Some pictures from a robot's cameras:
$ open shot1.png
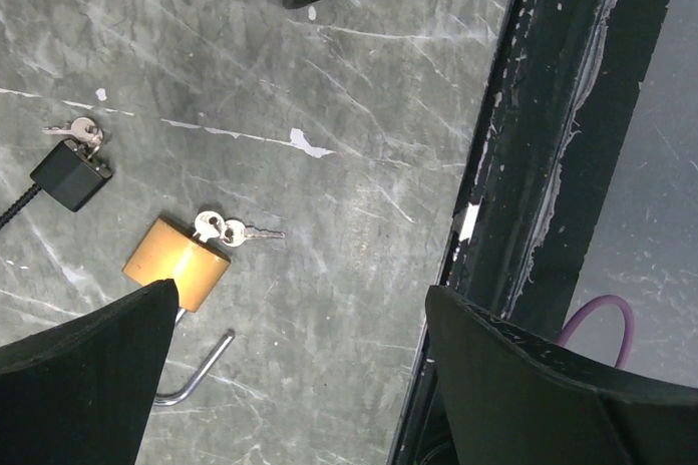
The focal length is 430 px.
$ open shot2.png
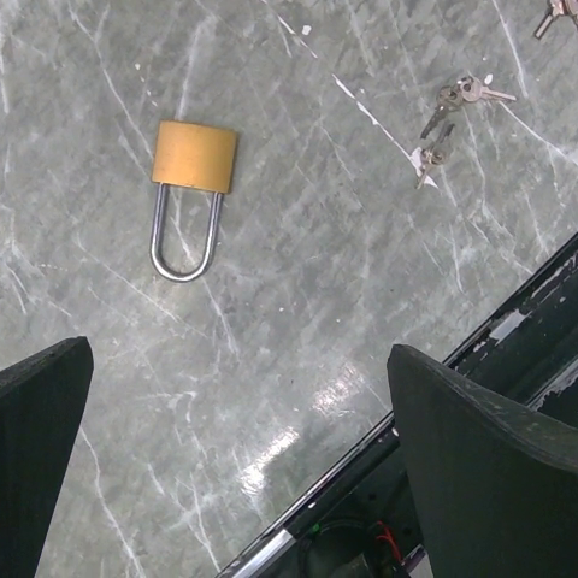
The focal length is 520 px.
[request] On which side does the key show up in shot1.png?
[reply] Left.
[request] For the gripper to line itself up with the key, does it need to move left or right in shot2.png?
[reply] Right.
